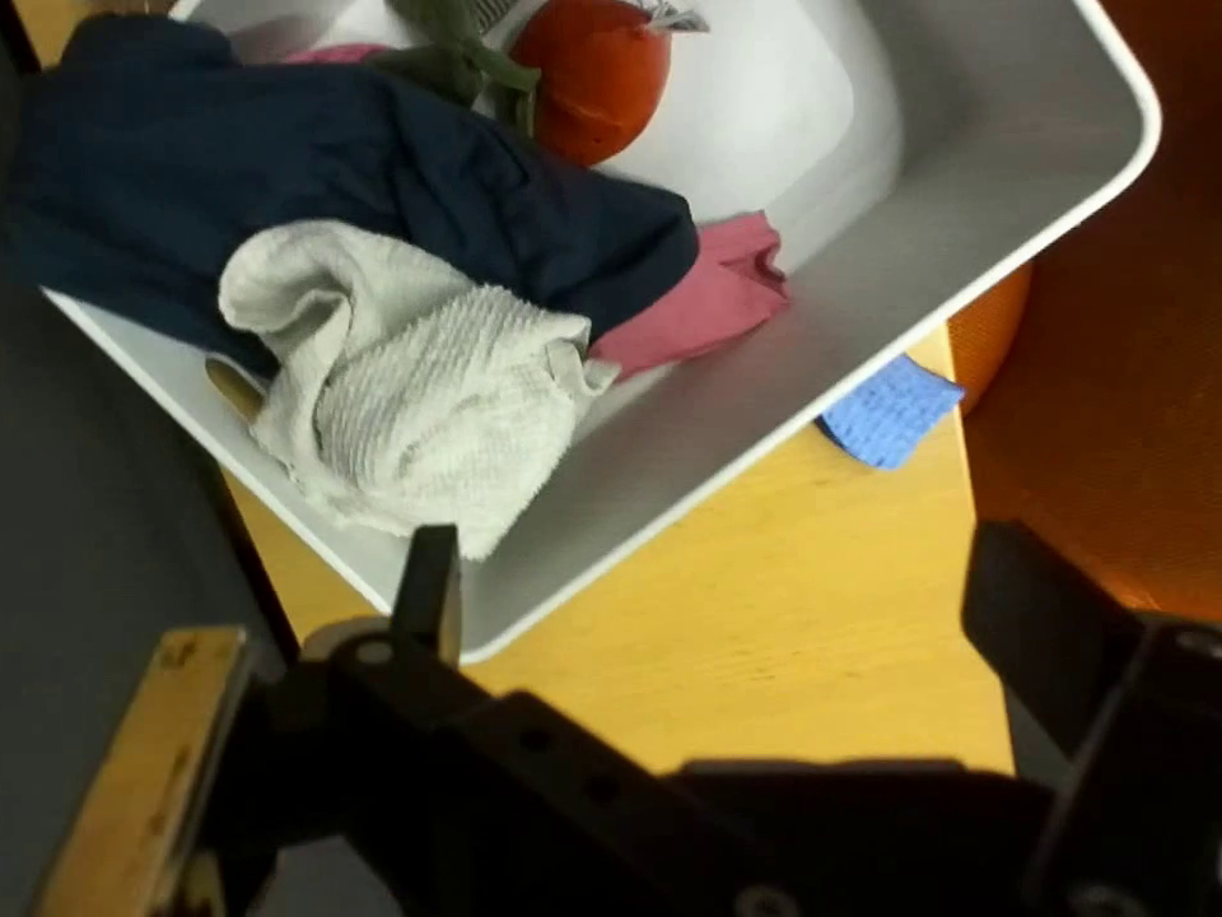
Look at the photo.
**Give the pixel coordinates of the grey-white cloth.**
x=425, y=395

